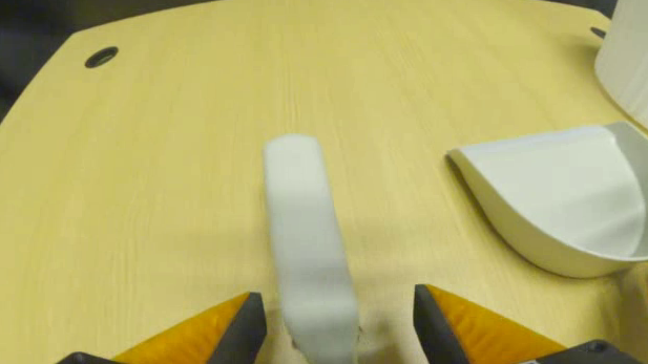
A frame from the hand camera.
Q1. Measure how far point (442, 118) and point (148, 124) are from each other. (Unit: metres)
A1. 0.256 metres

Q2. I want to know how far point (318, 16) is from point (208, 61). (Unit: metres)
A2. 0.155 metres

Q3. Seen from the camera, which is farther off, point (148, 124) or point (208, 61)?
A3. point (208, 61)

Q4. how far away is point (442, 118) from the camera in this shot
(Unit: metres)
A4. 0.263 metres

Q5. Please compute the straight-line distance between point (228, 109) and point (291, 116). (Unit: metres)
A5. 0.057 metres

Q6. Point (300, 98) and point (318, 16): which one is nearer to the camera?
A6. point (300, 98)

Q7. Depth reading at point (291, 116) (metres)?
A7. 0.268 metres

